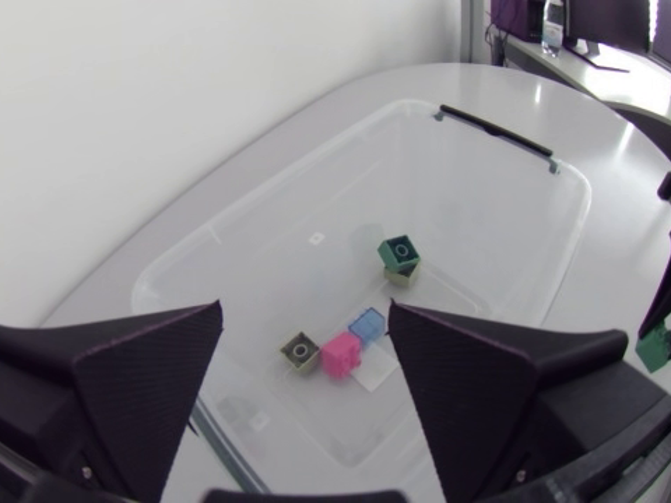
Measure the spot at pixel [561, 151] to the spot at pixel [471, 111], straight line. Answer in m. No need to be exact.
0.21
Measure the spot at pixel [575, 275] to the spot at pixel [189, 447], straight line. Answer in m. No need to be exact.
0.48
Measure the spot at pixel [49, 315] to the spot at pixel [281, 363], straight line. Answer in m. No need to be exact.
0.43
